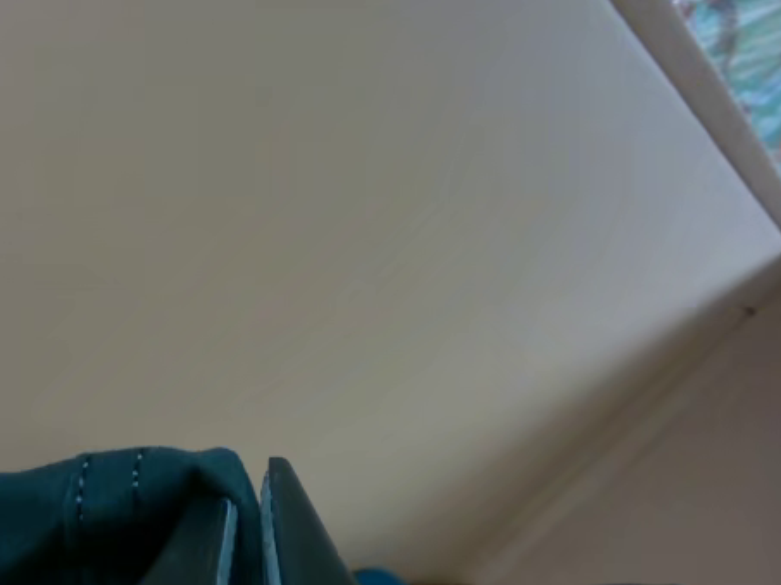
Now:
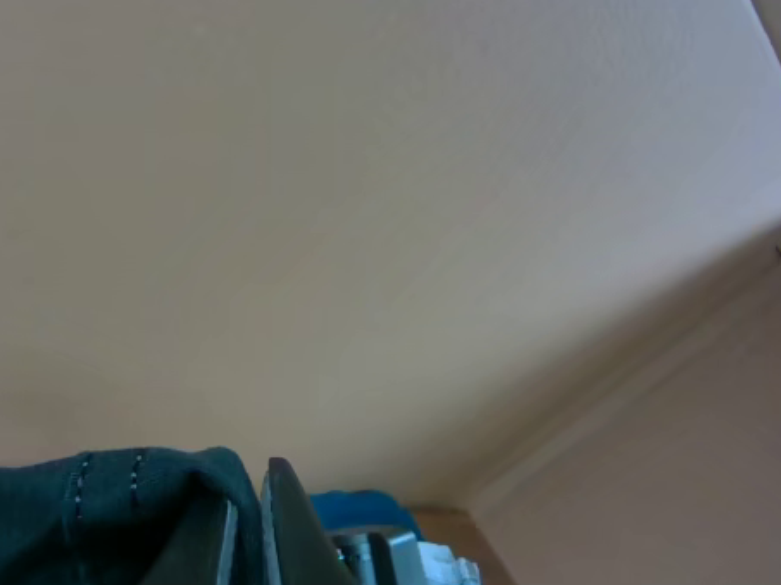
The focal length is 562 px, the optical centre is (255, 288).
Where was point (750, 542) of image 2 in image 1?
out of view
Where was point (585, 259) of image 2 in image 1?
[560, 326]
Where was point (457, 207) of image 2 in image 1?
[432, 286]
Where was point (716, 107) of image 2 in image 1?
[662, 183]
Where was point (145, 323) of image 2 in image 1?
[137, 412]
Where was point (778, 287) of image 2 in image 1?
[749, 342]
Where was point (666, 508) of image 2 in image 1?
[673, 572]
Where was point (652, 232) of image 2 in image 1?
[621, 297]
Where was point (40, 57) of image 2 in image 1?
[35, 176]
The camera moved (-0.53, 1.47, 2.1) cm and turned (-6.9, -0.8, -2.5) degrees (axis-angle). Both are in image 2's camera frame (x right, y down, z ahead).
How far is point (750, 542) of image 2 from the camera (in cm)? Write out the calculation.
Match in image 1: out of view, so can't triangulate
Depth: about 70.4 cm
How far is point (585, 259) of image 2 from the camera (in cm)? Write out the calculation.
Match in image 1: (560, 326)
Lens distortion: small
Without the rotation = (560, 326) rotated by (6.9, 0.8, 2.5) degrees = (569, 272)
Shift in x = 569 - 585 = -16 px
Pixels from centre = 569 - 255 = 314 px
Depth = (focal length * move right - pixels from centre * move ahead) / shift = (562 * (-0.53) - 314 * 2.1) / (-16) = (-297.86 - 659.4) / (-16) = -957.26 / (-16) = 59.8 cm
